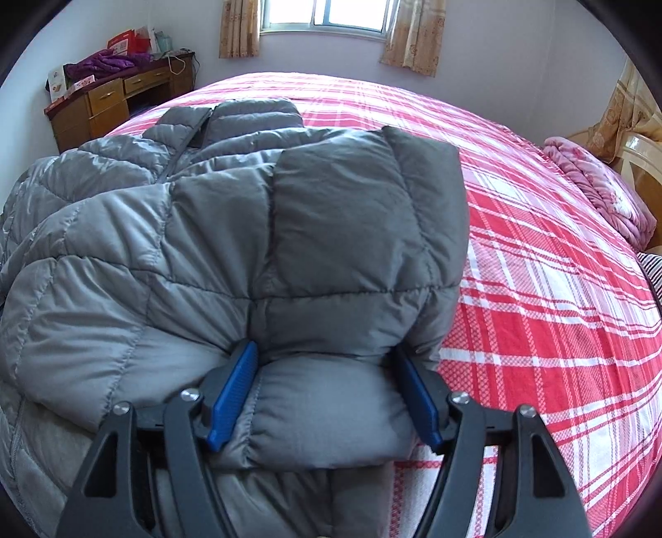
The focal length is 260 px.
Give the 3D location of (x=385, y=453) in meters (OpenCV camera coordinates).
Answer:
(0.022, 0.059, 0.071)

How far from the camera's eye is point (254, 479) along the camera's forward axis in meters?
0.070

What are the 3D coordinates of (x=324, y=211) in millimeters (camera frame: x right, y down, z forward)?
(1, -29, 100)

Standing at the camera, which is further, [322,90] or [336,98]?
[322,90]

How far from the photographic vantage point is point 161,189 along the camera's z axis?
0.115 meters

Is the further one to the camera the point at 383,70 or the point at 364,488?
the point at 383,70

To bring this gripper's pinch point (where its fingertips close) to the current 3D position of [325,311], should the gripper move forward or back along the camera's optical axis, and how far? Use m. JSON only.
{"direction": "back", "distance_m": 0.033}

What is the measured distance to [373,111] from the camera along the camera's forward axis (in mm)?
394

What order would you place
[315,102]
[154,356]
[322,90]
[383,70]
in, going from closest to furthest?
[154,356] < [315,102] < [322,90] < [383,70]

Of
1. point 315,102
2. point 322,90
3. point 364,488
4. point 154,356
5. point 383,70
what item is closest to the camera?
point 364,488

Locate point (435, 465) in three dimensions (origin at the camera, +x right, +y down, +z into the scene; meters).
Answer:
(0.049, 0.079, 0.081)

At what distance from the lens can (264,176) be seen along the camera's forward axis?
0.374 ft

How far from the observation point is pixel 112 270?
9.3 cm

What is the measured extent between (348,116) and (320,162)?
1.077 feet

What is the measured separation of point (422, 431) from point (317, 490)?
0.043 m

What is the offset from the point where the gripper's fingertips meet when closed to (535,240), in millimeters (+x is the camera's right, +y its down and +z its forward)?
(231, -83, 71)

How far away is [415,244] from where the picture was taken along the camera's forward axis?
9.6cm

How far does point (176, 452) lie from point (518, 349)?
18.1cm

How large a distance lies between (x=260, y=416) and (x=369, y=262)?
0.231ft

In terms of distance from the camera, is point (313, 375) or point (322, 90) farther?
point (322, 90)

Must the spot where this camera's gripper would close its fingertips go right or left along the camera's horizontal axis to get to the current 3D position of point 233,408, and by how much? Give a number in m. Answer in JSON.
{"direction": "left", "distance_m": 0.032}

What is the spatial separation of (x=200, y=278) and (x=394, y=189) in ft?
0.304

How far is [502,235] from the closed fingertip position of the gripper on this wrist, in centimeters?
20.1

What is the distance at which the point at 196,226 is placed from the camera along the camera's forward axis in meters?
0.108

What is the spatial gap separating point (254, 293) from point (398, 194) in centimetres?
7.4

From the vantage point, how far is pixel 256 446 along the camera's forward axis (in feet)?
0.239

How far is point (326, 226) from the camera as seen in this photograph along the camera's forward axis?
3.88 inches
